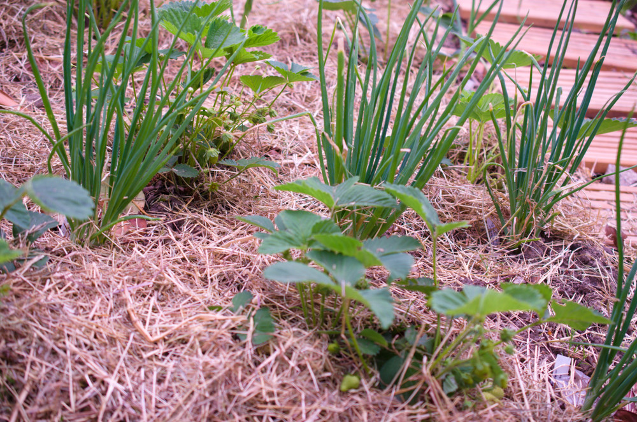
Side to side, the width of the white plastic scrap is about 3.5 cm.
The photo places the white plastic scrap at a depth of 60.4 cm.
